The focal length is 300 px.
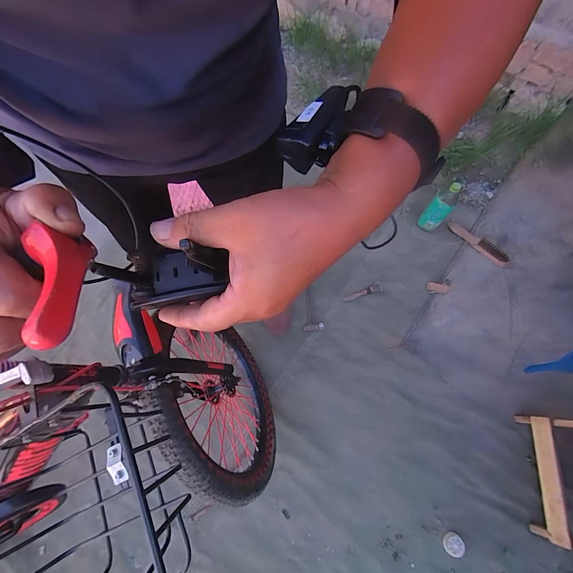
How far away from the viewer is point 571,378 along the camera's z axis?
30.73 inches

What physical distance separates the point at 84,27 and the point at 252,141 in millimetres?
304

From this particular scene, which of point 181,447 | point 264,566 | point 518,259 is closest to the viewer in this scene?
point 181,447

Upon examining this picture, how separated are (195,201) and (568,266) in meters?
1.288

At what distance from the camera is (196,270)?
21.8 cm

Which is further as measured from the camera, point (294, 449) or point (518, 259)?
point (518, 259)

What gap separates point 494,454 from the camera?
842 millimetres

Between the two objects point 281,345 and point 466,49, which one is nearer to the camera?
point 466,49

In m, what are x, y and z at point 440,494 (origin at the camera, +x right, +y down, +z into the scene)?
(0.426, 0.573, 0.816)

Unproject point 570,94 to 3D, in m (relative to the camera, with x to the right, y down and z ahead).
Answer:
(1.242, -0.838, 1.291)

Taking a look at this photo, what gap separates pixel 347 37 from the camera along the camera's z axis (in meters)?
1.559

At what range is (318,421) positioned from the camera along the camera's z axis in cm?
92.2

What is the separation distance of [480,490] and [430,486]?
0.133 meters

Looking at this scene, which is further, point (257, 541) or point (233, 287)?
point (257, 541)

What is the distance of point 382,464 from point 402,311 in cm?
48.5

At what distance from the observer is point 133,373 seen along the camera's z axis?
505 mm

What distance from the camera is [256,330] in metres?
1.059

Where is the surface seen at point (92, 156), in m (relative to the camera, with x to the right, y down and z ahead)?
(-0.247, -0.165, 0.375)

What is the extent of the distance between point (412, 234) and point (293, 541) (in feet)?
3.595

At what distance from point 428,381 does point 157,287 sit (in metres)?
0.961

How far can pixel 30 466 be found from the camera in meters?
0.522

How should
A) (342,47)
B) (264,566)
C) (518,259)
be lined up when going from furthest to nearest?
(342,47) → (518,259) → (264,566)

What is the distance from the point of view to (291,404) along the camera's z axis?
0.952m
